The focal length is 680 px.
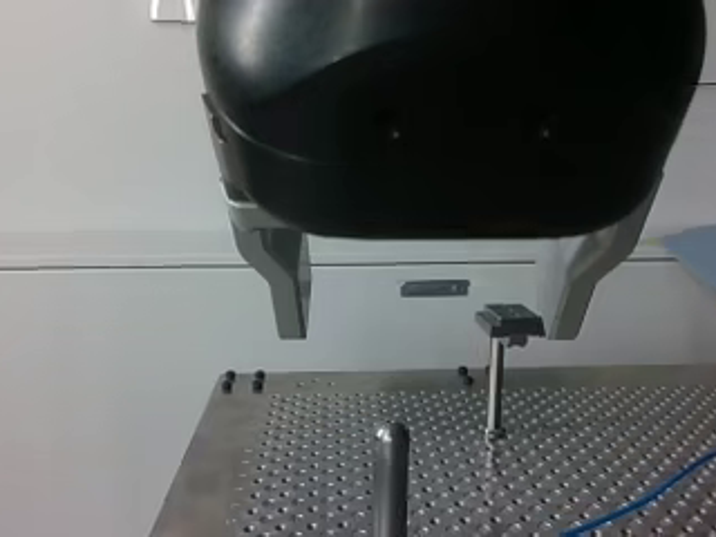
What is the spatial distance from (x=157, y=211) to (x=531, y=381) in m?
0.882

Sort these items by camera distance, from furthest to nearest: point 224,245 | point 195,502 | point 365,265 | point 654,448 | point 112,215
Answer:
1. point 112,215
2. point 224,245
3. point 365,265
4. point 654,448
5. point 195,502

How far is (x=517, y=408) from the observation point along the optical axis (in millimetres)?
617

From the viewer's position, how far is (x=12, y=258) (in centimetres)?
112.7

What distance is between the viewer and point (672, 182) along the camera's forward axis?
1256mm

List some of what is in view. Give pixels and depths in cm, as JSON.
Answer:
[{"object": "perforated table", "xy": [589, 448], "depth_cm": 53.9}, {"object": "flat-headed post", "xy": [497, 388], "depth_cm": 56.1}, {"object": "upright post", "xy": [390, 470], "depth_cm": 21.7}]

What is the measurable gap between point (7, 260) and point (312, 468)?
83.2 centimetres

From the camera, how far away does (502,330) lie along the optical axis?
0.503 meters

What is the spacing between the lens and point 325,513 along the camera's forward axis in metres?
0.449

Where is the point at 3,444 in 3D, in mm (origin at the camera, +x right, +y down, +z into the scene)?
(-616, 306, 1194)

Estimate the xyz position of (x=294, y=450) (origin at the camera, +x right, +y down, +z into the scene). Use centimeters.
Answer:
(-5.1, 14.5, 53.9)

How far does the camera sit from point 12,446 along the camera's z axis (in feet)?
3.923

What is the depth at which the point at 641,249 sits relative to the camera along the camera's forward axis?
117.6 centimetres

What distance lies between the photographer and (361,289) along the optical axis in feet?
3.784

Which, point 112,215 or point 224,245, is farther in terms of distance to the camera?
point 112,215

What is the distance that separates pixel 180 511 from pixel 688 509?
13.46 inches

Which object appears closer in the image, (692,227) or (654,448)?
(654,448)

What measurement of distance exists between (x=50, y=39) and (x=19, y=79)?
3.64 inches
